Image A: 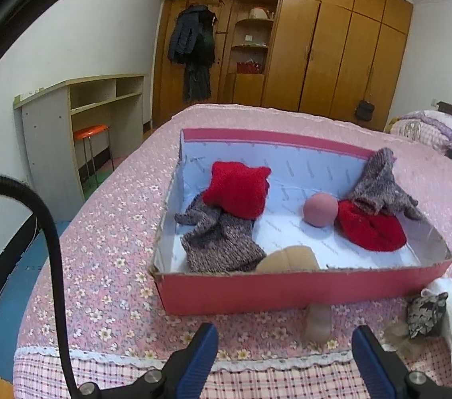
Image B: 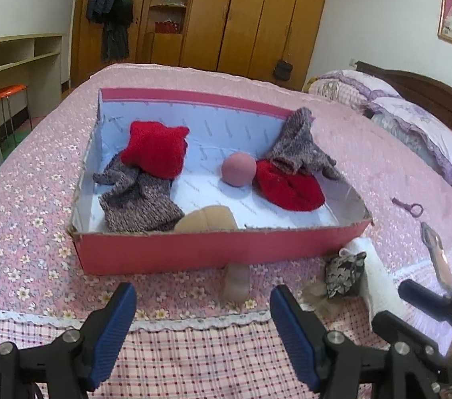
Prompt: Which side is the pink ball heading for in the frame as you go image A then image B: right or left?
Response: left

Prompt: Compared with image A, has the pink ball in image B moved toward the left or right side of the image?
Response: left

